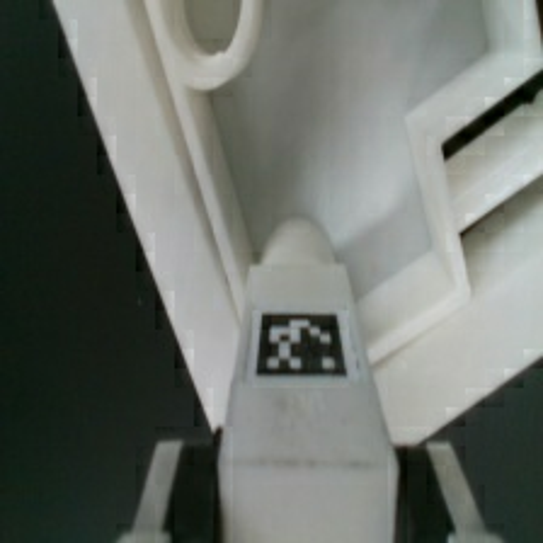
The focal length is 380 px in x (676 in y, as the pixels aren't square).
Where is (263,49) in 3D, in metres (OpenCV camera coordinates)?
(-0.005, -0.046, 0.143)

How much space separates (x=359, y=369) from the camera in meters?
0.081

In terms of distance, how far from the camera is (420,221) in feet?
0.491

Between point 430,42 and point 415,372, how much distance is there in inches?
2.62

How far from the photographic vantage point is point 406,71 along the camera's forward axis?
0.461 feet

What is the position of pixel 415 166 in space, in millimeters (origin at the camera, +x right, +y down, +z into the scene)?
(52, -21, 143)

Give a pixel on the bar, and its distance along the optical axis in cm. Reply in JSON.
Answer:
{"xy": [301, 364], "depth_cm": 8.1}

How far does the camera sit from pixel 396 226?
15.1cm

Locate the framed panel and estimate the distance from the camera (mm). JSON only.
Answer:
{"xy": [364, 170], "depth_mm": 148}

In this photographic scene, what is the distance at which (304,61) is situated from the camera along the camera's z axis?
0.469 ft

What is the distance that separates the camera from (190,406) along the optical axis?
17.4 cm

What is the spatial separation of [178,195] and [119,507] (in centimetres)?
10.7

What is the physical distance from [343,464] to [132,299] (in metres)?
0.127

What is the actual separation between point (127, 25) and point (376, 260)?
10.2 centimetres

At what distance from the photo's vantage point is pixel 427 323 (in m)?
0.128

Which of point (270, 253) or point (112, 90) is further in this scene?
point (270, 253)

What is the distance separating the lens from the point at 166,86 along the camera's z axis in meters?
0.128

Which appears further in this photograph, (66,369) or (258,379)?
(66,369)
